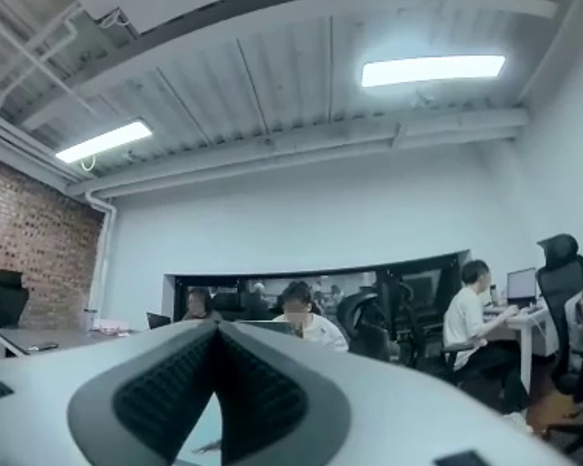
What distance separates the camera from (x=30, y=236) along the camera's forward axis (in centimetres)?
158.7

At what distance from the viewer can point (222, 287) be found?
2625 millimetres

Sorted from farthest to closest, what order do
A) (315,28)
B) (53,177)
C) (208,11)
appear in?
(53,177)
(315,28)
(208,11)

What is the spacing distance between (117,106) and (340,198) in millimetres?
2499

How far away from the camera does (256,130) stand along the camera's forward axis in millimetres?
2429

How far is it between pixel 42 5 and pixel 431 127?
3.199 m

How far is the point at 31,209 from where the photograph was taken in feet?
5.209

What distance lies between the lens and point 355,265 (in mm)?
2432

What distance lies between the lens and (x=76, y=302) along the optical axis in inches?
86.08

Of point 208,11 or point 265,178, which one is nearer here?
point 208,11

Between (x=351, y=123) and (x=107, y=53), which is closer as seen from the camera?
(x=107, y=53)

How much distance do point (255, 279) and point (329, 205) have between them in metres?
1.141

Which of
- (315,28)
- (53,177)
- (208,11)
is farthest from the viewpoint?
(53,177)

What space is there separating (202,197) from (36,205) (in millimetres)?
2078

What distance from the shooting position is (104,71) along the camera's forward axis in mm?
1014

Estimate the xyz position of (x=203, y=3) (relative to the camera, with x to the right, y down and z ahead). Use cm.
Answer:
(-37.9, -121.4, 82.5)

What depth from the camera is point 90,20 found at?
30.92 inches

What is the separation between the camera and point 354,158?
2637 millimetres

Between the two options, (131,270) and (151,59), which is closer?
(151,59)

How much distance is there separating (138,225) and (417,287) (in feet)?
11.148

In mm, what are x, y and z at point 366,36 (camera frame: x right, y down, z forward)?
(691, -1468, 1491)

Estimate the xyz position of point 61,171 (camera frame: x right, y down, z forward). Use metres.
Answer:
(-2.623, -0.650, 1.789)

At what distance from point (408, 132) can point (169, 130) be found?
2362mm
